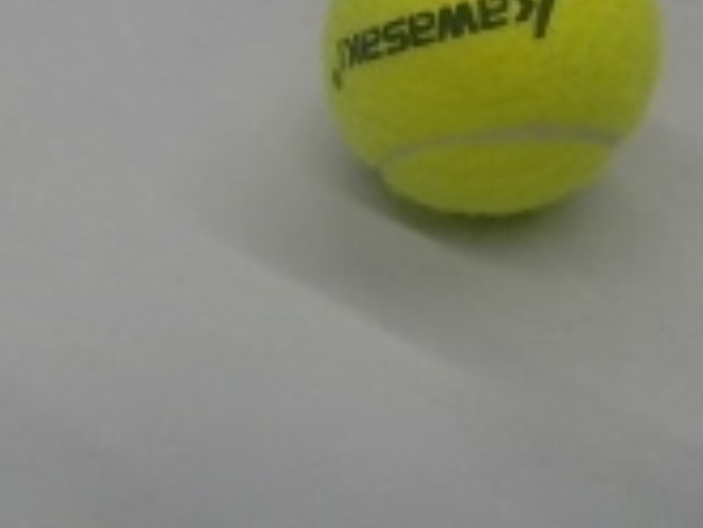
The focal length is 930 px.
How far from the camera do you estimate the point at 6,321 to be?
0.172 m

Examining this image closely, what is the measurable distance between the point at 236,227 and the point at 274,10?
0.096 metres

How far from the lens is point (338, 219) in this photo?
198 millimetres

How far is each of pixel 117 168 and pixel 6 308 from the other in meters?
0.047

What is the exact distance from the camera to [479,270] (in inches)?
7.43

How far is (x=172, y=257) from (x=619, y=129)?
0.295 feet

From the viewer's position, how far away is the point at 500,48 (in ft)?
0.515

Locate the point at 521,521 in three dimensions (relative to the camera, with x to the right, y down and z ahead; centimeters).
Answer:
(2.6, 3.9, 14.9)

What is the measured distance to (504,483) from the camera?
154mm

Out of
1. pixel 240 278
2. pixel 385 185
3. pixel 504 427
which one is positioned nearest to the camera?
pixel 504 427

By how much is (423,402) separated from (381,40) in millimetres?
64

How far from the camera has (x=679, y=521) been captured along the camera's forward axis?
0.151 metres

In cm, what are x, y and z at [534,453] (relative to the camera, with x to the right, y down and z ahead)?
(2.9, 3.1, 15.8)

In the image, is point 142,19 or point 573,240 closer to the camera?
point 573,240

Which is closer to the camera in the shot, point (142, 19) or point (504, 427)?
point (504, 427)

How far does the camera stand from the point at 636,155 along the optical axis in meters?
0.220

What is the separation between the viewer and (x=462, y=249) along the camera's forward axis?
19.3 cm

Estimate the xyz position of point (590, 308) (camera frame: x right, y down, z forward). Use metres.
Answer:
(0.045, 0.008, 0.183)

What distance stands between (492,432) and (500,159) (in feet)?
0.156

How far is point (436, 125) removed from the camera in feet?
0.542

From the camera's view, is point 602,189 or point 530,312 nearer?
point 530,312

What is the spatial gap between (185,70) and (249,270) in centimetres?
7.9

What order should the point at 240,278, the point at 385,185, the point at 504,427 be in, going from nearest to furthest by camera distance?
the point at 504,427 < the point at 240,278 < the point at 385,185
